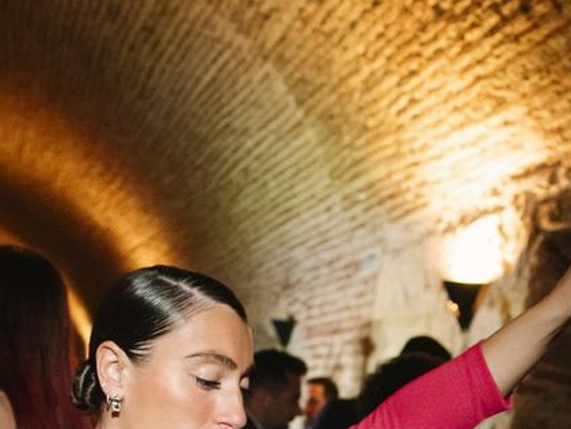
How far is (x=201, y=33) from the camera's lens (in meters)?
6.03

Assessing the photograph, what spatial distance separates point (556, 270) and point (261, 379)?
5.78 ft

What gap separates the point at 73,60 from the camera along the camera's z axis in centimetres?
745

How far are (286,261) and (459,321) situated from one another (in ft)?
9.12

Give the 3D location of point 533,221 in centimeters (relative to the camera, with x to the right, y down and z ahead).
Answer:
(141, 4, 431)

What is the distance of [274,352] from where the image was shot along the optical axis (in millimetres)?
4446

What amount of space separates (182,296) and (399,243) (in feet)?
14.4

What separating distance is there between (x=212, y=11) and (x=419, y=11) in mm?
1989

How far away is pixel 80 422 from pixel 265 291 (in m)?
5.35

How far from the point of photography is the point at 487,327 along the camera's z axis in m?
4.54

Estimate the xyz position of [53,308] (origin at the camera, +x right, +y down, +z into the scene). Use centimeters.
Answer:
(-78, 32, 257)

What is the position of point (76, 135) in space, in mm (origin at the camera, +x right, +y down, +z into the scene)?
(-2485, -945, 8959)

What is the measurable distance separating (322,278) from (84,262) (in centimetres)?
677

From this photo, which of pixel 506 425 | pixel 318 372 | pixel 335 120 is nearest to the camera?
pixel 506 425

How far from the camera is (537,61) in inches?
154

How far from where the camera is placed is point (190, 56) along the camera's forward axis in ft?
20.9

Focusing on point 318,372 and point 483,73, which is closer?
point 483,73

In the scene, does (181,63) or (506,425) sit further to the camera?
(181,63)

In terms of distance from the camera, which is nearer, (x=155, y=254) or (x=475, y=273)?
(x=475, y=273)

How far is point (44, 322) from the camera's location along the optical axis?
2555 millimetres

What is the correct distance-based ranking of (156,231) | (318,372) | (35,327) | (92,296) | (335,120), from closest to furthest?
(35,327), (335,120), (318,372), (156,231), (92,296)

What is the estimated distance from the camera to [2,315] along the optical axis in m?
2.55

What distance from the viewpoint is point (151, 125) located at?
772 centimetres
